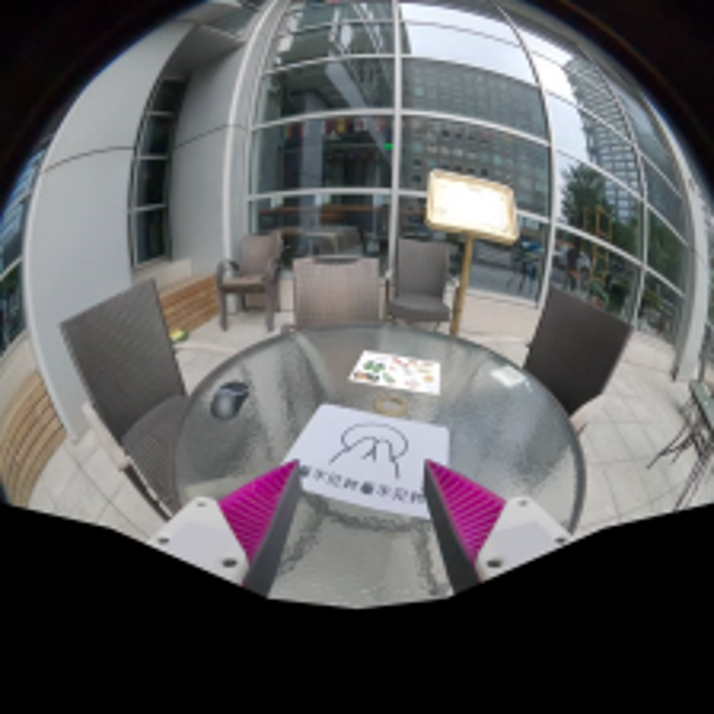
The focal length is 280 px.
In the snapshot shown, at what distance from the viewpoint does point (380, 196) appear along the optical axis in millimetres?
2676

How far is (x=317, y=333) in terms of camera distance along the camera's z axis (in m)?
0.90

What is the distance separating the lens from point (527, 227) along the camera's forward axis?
244.1cm

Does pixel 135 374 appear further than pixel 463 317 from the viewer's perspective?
No

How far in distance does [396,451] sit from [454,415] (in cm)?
16.7

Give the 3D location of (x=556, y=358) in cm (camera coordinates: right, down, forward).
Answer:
(95.4, 1.2, 109.0)

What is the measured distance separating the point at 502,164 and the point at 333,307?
250.2cm

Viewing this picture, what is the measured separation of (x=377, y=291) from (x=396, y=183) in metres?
1.64

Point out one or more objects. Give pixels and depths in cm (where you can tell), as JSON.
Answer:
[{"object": "stand", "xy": [473, 208], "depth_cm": 105.5}, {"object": "round glass table", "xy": [224, 409]}]

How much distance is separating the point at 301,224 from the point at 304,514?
10.871 feet

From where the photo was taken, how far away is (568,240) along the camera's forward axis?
227.9 centimetres

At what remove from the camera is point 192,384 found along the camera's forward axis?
1885mm

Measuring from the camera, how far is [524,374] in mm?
711

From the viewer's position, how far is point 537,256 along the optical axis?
100.40 inches

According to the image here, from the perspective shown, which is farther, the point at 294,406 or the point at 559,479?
the point at 294,406

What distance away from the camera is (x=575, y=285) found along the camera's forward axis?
2.49 meters

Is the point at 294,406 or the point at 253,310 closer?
the point at 294,406

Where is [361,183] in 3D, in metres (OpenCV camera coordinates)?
(0.045, -1.887, 2.628)
